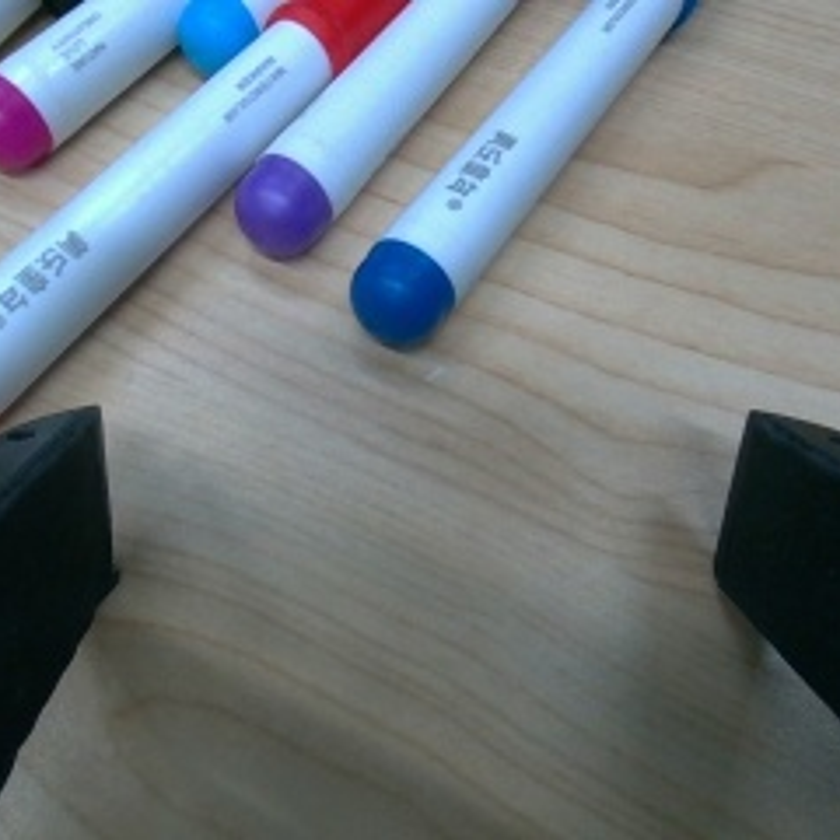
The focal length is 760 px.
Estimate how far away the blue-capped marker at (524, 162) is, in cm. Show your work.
Real span: about 1.4 cm
Edges: (481, 127), (552, 185)
Span in pixels = sqrt((552 - 481)^2 + (185 - 127)^2) = 92 px
Depth = focal length * real span / span in pixels = 760 * 1.4 / 92 = 11.6 cm
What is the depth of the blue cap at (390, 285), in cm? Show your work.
Real span: about 1.5 cm
Edges: (364, 259), (435, 330)
Span in pixels = sqrt((435 - 364)^2 + (330 - 259)^2) = 100 px
Depth = focal length * real span / span in pixels = 760 * 1.5 / 100 = 11.4 cm
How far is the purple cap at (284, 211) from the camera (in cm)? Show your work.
Real span: about 1.4 cm
Edges: (249, 175), (313, 240)
Span in pixels = sqrt((313 - 249)^2 + (240 - 175)^2) = 91 px
Depth = focal length * real span / span in pixels = 760 * 1.4 / 91 = 11.7 cm
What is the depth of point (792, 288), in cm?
12.1
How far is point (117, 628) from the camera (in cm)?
9.8
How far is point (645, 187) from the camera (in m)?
0.131
